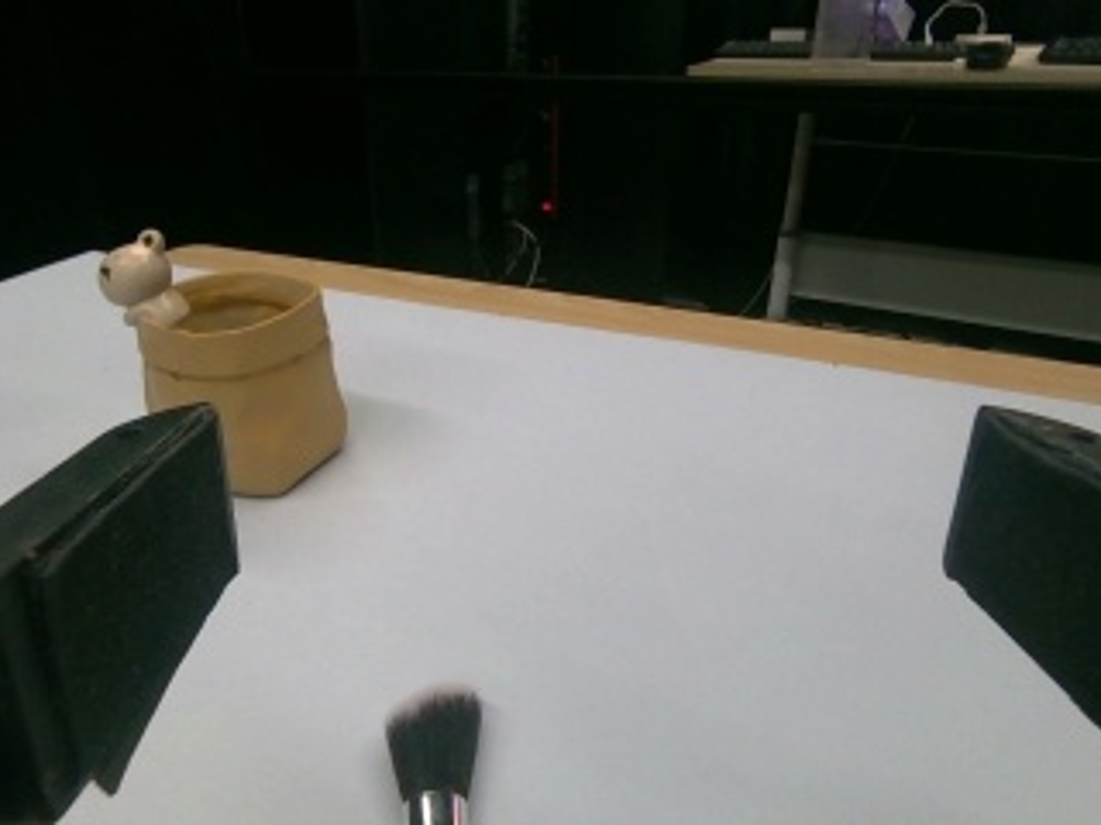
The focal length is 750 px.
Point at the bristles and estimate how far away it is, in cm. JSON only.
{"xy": [435, 740], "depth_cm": 20.4}
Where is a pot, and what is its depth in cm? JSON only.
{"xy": [246, 390], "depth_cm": 29.1}
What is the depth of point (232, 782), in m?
0.202
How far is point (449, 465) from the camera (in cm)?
33.4
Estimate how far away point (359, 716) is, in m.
0.220
